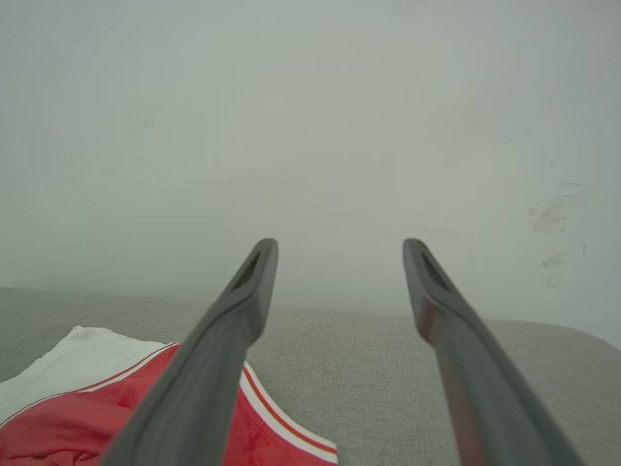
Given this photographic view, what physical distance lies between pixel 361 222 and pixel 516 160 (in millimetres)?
288

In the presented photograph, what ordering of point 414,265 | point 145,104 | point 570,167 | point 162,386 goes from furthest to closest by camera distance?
1. point 145,104
2. point 570,167
3. point 414,265
4. point 162,386

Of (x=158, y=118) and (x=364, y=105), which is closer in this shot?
(x=364, y=105)

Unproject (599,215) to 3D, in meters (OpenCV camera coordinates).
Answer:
(0.518, -0.031, 0.511)

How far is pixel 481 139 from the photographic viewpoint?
20.04 inches

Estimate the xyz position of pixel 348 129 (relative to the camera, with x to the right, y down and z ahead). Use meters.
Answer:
(0.067, -0.180, 0.540)

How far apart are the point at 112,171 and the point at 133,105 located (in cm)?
13.5

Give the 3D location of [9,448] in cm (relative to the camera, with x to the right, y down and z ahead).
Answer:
(-21.7, 15.5, 22.9)

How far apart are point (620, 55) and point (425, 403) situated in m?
0.606

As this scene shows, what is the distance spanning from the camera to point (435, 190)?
0.547 metres

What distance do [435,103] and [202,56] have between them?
0.402m

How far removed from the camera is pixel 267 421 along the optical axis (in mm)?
251

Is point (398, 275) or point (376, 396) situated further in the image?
point (398, 275)

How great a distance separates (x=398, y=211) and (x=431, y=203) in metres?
0.059

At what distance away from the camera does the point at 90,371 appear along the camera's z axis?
1.073 ft

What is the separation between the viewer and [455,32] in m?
0.471

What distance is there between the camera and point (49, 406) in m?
0.247

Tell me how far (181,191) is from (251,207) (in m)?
0.139

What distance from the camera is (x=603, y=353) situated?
34.9 centimetres

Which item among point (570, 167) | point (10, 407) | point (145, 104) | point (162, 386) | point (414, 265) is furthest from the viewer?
point (145, 104)

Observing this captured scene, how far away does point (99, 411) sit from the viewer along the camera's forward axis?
23.5cm

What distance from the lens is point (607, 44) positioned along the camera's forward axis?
437 millimetres

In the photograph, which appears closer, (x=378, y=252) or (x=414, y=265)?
(x=414, y=265)
